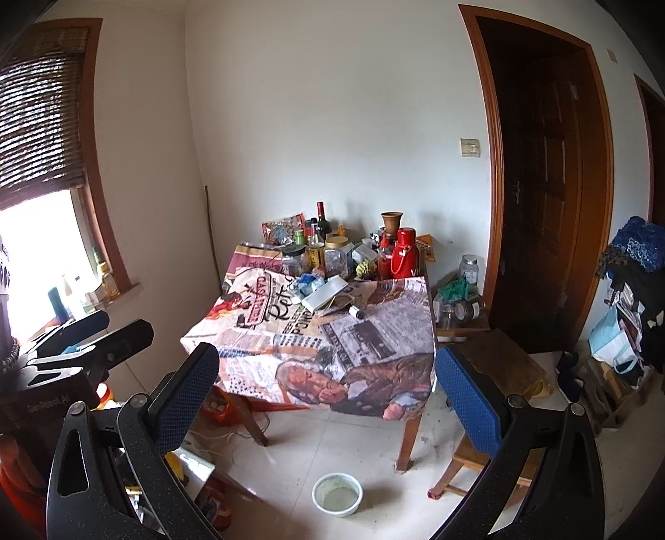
Operator: Estimate the camera's range to the spot at pixel (410, 129).
1. 40.6 cm
2. 61.6 cm
3. 93.4 cm
Robot: 3
Operator: Need depth of the spot at pixel (255, 143) from the camera.
1. 202.0 cm
2. 114.5 cm
3. 356.3 cm
Robot: 2
Operator: Depth estimate for the spot at pixel (508, 317), please.
1. 74.5 cm
2. 48.7 cm
3. 174.5 cm
4. 114.0 cm
Robot: 3
Operator: Camera-to-spot at pixel (259, 473) range?
1. 151.0 cm
2. 53.0 cm
3. 254.9 cm
4. 89.4 cm
Robot: 4
Operator: Determine the distance from the spot at pixel (410, 129) to the spot at pixel (215, 101).
1. 317.6 cm
2. 149.8 cm
3. 102.9 cm
4. 218.1 cm
Robot: 3
